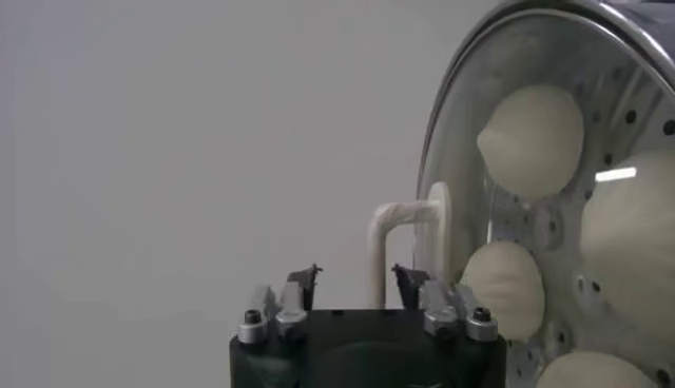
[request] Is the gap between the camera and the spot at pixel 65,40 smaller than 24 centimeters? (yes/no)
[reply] No.
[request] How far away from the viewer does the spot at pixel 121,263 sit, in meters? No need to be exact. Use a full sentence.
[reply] The camera is separated from the spot at pixel 121,263 by 0.51 meters.
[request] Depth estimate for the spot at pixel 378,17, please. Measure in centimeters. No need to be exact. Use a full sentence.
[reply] Seen from the camera, the spot at pixel 378,17 lies at a depth of 59 centimeters.
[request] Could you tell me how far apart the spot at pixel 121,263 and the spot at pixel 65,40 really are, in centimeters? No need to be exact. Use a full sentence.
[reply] The vector from the spot at pixel 121,263 to the spot at pixel 65,40 has a length of 36 centimeters.
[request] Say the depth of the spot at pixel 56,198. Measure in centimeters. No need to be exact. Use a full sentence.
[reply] Measured from the camera, the spot at pixel 56,198 is 51 centimeters away.
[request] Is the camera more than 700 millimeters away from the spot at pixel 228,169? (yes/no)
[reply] No.
